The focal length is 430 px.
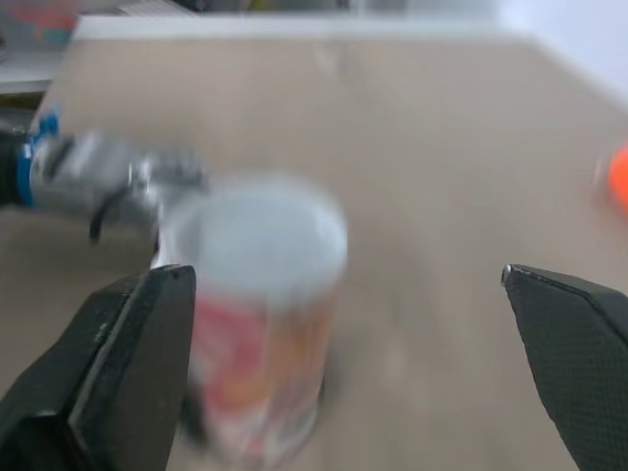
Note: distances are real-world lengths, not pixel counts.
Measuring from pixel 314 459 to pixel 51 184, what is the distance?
249 millimetres

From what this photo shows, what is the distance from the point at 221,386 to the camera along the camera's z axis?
184mm

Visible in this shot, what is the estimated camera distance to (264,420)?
0.664ft

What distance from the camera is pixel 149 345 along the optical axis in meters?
0.068

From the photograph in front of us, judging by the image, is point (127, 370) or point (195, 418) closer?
point (127, 370)

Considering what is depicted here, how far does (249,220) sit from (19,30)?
0.986 m

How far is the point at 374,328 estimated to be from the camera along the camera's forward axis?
29.4cm

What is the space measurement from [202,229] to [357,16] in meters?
0.753

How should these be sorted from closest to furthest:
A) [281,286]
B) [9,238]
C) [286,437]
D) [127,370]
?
[127,370] → [281,286] → [286,437] → [9,238]

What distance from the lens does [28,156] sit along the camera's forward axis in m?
0.296

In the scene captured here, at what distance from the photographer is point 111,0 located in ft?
2.946

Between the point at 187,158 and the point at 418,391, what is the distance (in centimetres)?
21.9

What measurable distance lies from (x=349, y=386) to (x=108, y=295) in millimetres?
215

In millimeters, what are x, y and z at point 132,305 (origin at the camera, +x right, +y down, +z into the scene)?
(-29, 11, 69)

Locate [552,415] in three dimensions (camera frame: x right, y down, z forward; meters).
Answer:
(0.047, 0.035, 0.084)

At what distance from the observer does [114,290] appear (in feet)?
0.241

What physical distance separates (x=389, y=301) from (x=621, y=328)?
24.7 cm

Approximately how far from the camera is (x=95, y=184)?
11.52 inches

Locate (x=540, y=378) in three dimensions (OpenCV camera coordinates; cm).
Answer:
(4.6, 2.9, 8.8)

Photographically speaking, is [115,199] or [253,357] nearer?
[253,357]

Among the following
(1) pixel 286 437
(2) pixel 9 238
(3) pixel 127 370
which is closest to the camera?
(3) pixel 127 370

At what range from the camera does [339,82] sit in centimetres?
56.5
